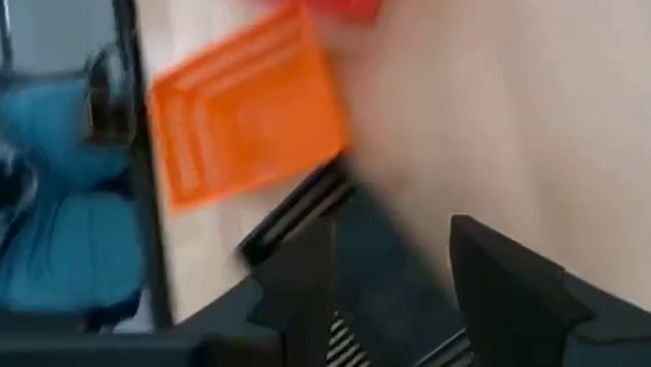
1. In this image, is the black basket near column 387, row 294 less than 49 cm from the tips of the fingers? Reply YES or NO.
YES
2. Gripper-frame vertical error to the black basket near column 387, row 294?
down by 14.8 cm
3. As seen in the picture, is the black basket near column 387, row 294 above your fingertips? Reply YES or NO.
NO
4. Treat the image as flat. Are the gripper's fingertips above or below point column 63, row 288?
above
